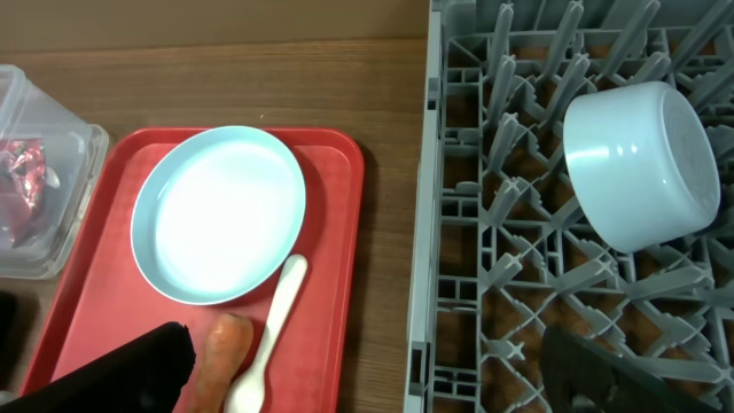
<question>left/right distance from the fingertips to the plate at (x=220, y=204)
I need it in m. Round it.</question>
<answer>0.15 left</answer>
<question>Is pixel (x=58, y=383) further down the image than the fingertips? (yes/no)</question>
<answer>yes</answer>
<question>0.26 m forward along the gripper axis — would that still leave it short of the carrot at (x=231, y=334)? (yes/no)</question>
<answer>no</answer>
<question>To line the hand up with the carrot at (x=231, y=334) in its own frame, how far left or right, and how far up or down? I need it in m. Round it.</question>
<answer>0.11 left, then 0.15 down</answer>
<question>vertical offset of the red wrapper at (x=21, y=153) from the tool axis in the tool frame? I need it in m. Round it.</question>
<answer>0.03 down</answer>
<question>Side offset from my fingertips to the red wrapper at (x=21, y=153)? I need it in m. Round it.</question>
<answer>0.34 left</answer>
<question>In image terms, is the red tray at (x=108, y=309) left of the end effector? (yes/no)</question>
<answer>yes</answer>
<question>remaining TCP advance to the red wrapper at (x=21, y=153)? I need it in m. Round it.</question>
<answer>0.28</answer>
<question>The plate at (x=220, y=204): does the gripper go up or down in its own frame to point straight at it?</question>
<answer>down</answer>
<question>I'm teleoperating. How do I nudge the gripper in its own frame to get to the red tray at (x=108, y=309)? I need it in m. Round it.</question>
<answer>0.26 left, then 0.18 down, then 0.22 forward</answer>
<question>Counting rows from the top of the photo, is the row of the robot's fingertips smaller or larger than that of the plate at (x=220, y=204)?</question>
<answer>larger</answer>
